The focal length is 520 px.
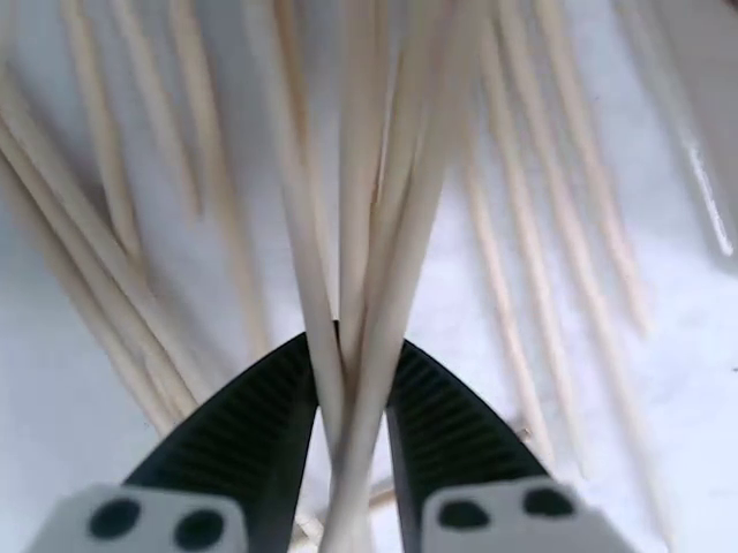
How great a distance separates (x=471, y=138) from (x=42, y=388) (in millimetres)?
149

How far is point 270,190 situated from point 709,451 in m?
0.17

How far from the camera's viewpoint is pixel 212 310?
15.7cm

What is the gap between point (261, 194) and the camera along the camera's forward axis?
0.473 feet

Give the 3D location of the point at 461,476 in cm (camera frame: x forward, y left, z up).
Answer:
(8.6, -1.6, -3.4)

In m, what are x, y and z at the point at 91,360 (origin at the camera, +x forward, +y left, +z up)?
(0.161, 0.083, -0.028)

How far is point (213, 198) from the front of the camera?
0.472ft

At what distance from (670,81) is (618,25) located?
0.02 m

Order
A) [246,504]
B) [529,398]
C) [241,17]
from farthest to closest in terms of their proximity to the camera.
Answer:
[529,398]
[241,17]
[246,504]

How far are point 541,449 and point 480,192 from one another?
0.295 feet

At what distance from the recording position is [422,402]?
0.11 m

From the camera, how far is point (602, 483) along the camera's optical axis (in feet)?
0.59

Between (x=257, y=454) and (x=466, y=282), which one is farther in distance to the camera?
(x=466, y=282)

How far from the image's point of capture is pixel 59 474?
17.6 cm

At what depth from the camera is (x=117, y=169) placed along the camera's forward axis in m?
0.14

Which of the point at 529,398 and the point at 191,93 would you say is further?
the point at 529,398

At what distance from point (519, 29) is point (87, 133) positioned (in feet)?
0.37

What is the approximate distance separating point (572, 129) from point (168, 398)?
142 millimetres

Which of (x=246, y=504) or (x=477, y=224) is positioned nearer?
(x=246, y=504)

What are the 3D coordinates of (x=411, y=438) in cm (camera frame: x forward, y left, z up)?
(9.8, -0.9, -3.2)

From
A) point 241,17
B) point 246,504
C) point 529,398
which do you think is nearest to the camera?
point 246,504

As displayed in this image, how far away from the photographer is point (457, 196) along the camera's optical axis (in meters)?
0.14

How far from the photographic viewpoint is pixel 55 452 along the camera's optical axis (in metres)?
0.17
